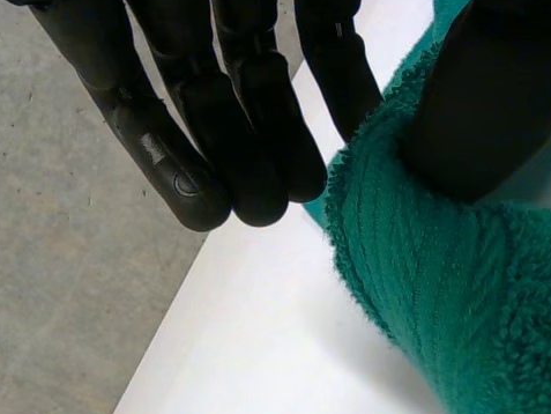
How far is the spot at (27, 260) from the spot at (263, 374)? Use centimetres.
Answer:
~36.5 centimetres.
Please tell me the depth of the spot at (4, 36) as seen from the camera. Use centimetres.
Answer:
~52.0 centimetres.
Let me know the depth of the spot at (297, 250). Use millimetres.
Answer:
~364 millimetres.
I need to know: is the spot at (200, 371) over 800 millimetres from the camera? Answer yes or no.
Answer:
No.
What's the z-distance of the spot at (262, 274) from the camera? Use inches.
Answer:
~15.7 inches.
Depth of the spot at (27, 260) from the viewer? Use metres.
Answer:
~0.543 metres.
